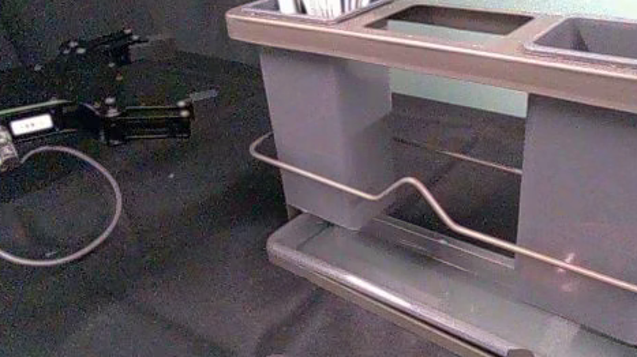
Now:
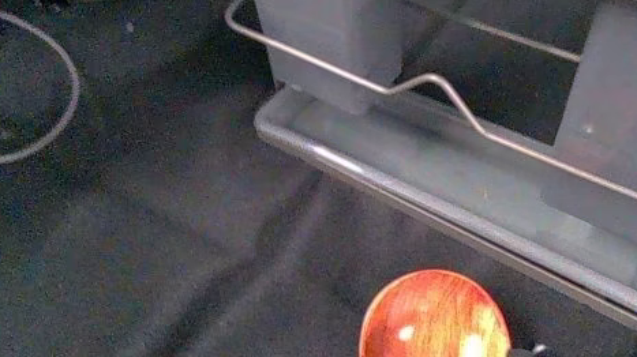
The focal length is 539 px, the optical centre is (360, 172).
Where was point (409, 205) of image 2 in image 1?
[400, 314]
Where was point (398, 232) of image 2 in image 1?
[389, 339]
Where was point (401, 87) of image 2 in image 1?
[386, 192]
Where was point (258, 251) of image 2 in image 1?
[257, 354]
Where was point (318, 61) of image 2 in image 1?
[321, 178]
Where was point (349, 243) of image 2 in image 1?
[343, 349]
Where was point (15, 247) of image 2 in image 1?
[35, 345]
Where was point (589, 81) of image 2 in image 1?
[532, 172]
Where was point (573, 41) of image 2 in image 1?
hidden
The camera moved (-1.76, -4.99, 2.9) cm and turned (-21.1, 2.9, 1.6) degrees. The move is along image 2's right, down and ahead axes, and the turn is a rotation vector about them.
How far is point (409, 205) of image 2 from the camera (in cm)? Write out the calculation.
In image 1: (400, 314)
Lens distortion: small
Corrected for the turn = (400, 314) rotated by (21.1, -2.9, -1.6) degrees = (373, 111)
Shift in y = 111 - 205 = -94 px
Pixels from centre = 111 - 172 = -61 px
Depth = (focal length * move down - pixels from centre * move ahead) / shift = (539 * (-4.99) - (-61) * 2.9) / (-94) = (-2689.61 - (-176.9)) / (-94) = -2512.71 / (-94) = 26.7 cm
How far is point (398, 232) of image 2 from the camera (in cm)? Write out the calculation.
In image 1: (389, 339)
Lens distortion: small
Corrected for the turn = (389, 339) rotated by (21.1, -2.9, -1.6) degrees = (362, 135)
Shift in y = 135 - 232 = -97 px
Pixels from centre = 135 - 172 = -37 px
Depth = (focal length * move down - pixels from centre * move ahead) / shift = (539 * (-4.99) - (-37) * 2.9) / (-97) = (-2689.61 - (-107.3)) / (-97) = -2582.31 / (-97) = 26.6 cm
